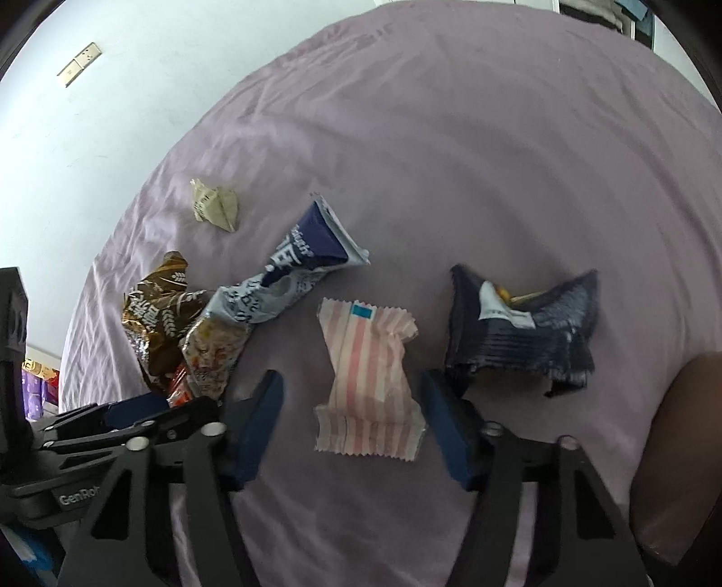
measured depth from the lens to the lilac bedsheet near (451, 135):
15.4 centimetres
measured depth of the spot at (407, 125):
17.0 centimetres
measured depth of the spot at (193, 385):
13.6 centimetres
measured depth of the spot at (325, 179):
17.2 centimetres
